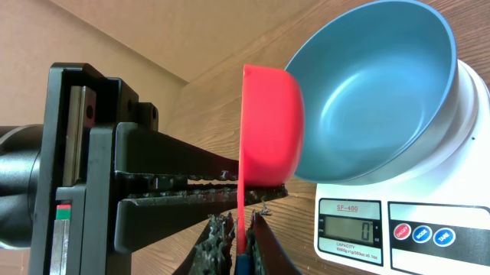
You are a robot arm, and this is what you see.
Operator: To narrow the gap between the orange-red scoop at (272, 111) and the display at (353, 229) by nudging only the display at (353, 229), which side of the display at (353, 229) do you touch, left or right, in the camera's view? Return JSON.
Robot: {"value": "right"}
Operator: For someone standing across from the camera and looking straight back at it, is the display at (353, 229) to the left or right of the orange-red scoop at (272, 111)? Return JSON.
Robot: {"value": "left"}
